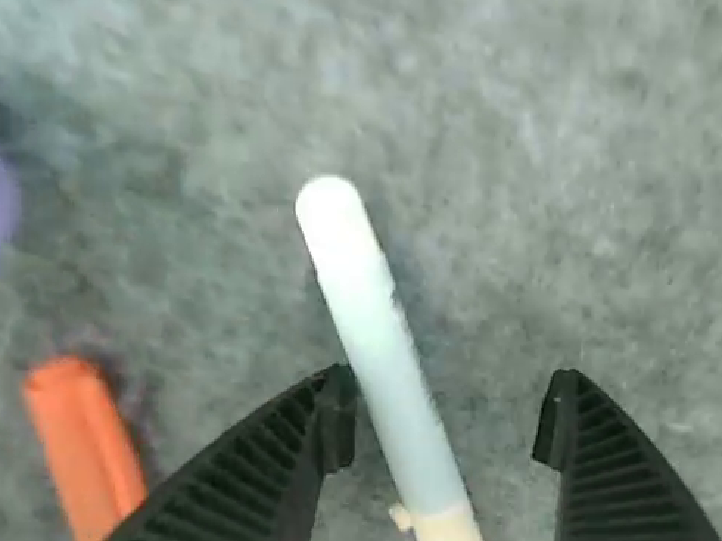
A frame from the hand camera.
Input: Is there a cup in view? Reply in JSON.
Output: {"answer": "no"}
Input: The spot at 77,447 — depth? (in cm)
Output: 11.7 cm.
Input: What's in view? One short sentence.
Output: A whitish rod with a rounded end, an orange object, part of something purple, and two black gripper jaws over a mottled grey surface.
Input: Distance of the spot at 534,426 from camera < 20 cm?
Output: Yes.
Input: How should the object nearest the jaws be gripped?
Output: Gently, across its narrow sides
Input: the spot at 585,279 further than 17 cm from cam
Output: No.
